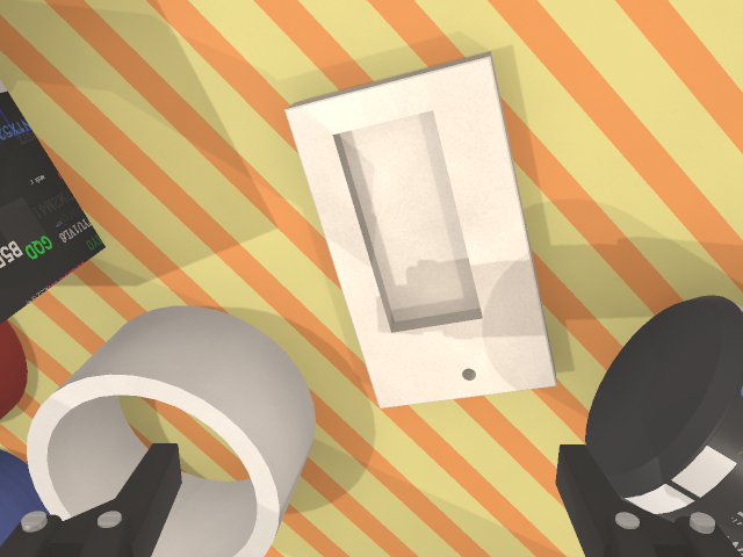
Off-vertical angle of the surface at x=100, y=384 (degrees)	90
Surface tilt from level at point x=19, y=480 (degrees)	81
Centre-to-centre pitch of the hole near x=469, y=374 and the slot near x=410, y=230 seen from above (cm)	5.6
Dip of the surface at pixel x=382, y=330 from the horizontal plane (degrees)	1
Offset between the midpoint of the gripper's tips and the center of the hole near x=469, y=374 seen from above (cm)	2.8
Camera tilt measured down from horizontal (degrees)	63
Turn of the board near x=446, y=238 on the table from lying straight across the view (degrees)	74
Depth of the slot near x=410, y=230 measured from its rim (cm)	0.8
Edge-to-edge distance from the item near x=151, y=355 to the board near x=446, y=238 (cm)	2.9
